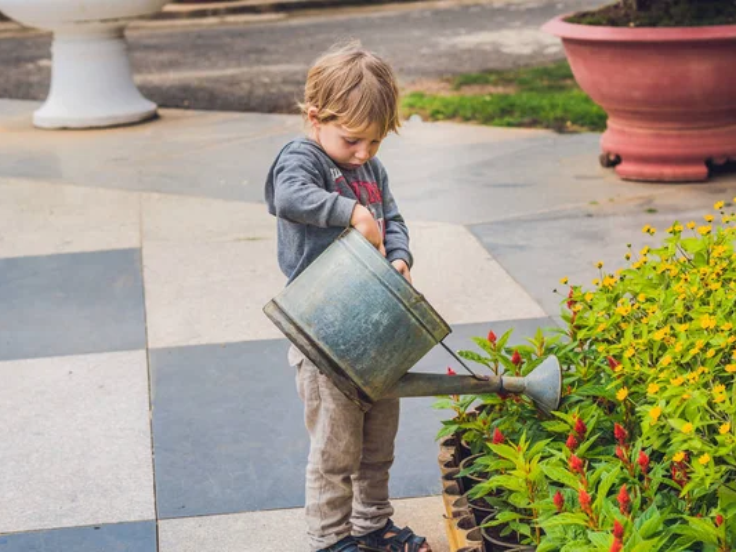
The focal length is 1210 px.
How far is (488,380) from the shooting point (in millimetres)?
2661

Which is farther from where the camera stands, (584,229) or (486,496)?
(584,229)

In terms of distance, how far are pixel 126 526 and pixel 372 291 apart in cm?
114

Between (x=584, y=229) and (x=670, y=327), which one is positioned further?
(x=584, y=229)

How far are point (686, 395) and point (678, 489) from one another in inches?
9.4

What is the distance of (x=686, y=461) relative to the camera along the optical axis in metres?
2.31

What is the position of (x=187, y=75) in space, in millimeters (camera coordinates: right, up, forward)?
(-1668, 1853, 11186)

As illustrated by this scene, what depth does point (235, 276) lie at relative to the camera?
518 cm

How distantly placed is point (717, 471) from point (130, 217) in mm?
4500

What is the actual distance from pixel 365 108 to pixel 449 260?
2.80m

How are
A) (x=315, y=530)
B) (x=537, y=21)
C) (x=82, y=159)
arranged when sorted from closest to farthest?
(x=315, y=530) < (x=82, y=159) < (x=537, y=21)

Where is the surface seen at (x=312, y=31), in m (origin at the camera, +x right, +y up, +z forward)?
(-0.65, 2.87, 14.23)

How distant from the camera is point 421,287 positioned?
194 inches

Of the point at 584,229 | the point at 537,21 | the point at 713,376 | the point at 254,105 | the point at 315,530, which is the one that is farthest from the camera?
the point at 537,21

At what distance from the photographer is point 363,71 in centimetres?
254

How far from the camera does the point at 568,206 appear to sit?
6.10 m

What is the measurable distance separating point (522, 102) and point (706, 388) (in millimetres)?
6603

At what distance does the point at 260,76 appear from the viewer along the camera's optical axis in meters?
10.9

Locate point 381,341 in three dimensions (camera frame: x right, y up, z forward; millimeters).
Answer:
(28, -131, 2434)

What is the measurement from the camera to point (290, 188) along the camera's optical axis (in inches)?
100

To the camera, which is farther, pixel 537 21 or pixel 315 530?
pixel 537 21

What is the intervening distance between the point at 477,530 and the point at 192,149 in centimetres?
563

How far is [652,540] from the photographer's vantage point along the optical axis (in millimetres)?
2056
